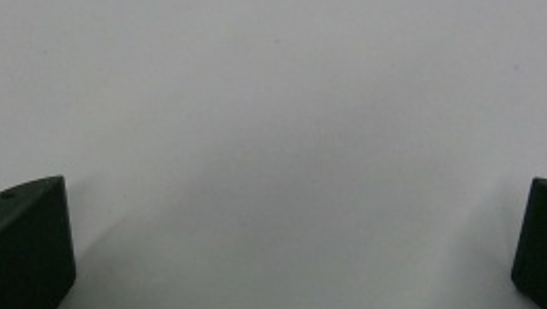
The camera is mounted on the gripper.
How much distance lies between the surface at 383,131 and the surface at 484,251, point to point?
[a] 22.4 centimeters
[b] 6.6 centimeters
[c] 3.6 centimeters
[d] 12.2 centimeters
c

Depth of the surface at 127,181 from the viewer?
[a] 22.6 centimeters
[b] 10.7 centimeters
b

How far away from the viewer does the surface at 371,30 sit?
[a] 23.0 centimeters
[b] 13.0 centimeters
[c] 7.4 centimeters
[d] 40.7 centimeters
b

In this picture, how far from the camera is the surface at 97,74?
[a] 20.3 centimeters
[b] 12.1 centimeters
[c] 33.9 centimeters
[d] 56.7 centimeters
b

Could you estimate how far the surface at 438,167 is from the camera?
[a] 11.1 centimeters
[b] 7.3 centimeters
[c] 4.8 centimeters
a

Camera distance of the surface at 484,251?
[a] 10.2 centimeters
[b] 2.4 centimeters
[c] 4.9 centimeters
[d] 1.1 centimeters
a

